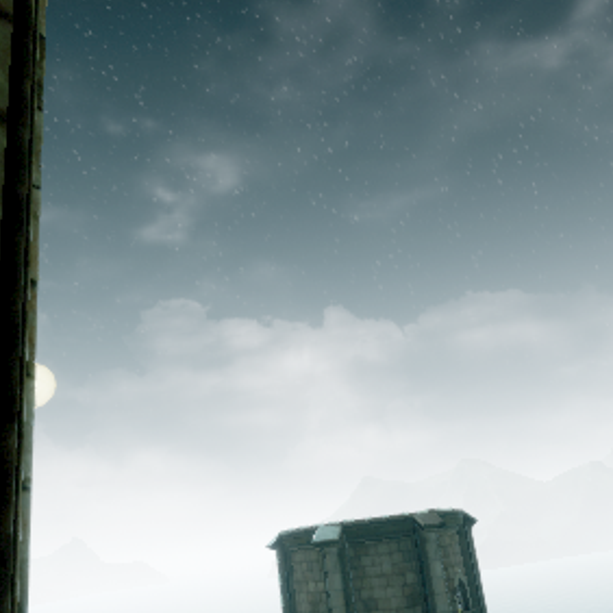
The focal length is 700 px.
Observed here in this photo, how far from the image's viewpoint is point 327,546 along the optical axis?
23.3 m

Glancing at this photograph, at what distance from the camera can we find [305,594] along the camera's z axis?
967 inches

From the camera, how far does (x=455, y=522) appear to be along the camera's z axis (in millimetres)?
25089

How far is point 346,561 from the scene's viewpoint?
2339 centimetres

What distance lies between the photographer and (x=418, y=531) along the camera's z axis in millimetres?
23642

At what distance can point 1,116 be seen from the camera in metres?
2.75

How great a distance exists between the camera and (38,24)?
125 inches

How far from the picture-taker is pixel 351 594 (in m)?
23.1

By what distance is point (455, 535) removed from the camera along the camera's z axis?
25.5 metres
